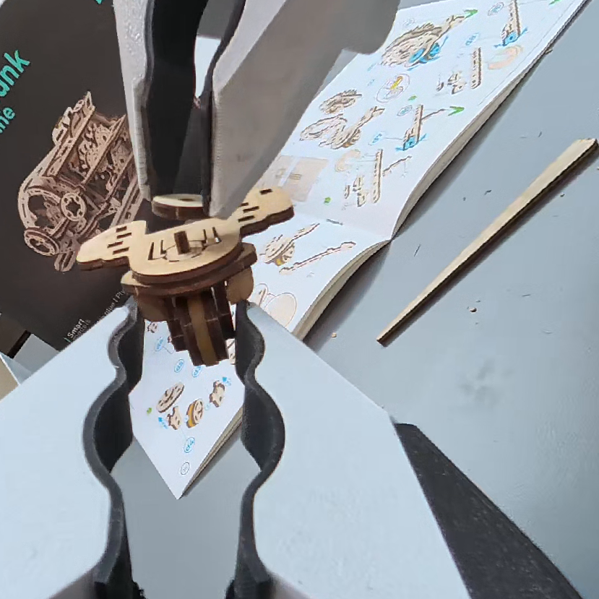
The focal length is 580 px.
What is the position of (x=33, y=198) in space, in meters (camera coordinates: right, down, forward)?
(-0.171, -0.063, 0.348)

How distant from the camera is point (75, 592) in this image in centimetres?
6.2

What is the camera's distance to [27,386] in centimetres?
9.6

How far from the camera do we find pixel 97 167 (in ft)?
1.216

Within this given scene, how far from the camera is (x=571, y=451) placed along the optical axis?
17.9 centimetres

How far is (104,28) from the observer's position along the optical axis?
1.175ft

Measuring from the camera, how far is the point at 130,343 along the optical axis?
116 millimetres

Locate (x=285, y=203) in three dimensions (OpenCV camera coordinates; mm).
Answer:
(-6, -23, 147)

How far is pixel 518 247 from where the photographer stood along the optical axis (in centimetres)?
23.6

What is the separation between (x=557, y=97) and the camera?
273 millimetres

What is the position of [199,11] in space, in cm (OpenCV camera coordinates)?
(-2.5, -6.3, 13.4)

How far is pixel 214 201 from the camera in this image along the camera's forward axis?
0.122 m
